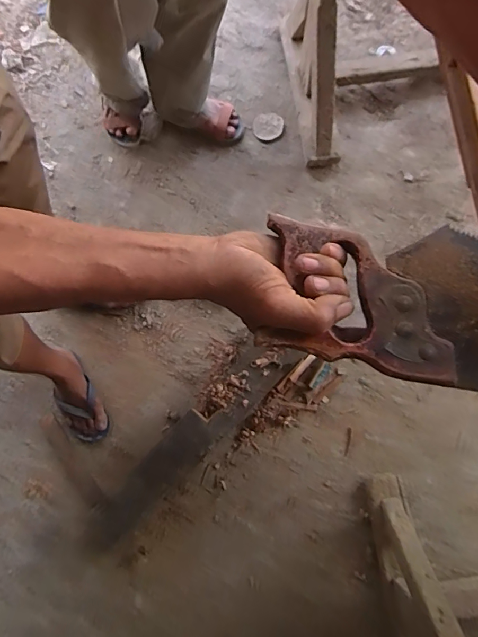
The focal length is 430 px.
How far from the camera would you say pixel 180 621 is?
995 mm

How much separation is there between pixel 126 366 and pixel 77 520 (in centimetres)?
38.9

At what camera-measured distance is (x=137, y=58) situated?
46.36 inches

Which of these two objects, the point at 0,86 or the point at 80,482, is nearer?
the point at 0,86

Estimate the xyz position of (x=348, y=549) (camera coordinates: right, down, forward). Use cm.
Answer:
(26.1, 55.2, 101.5)

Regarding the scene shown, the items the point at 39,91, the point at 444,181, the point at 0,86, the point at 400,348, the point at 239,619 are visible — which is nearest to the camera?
the point at 400,348

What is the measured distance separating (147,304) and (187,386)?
25.4 cm

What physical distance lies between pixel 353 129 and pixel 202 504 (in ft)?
3.638

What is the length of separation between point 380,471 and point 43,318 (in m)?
0.953

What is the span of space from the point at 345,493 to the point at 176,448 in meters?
0.433

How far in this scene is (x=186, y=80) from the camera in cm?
105.1

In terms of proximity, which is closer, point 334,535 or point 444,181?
point 334,535

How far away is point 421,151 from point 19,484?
1377 mm

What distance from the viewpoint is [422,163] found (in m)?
1.193

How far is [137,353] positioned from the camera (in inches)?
44.37

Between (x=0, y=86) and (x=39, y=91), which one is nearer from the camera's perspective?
(x=0, y=86)

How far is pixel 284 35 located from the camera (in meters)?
1.259

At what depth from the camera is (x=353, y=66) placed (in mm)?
1174

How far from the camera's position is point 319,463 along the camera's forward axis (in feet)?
3.525

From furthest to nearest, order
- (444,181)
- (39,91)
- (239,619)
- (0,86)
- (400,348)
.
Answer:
1. (39,91)
2. (444,181)
3. (239,619)
4. (0,86)
5. (400,348)

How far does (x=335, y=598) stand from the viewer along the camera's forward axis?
101.5 cm

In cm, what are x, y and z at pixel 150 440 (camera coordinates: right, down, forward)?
(-22.3, 30.7, 107.0)

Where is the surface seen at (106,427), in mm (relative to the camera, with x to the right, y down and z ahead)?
(-328, 271, 1055)
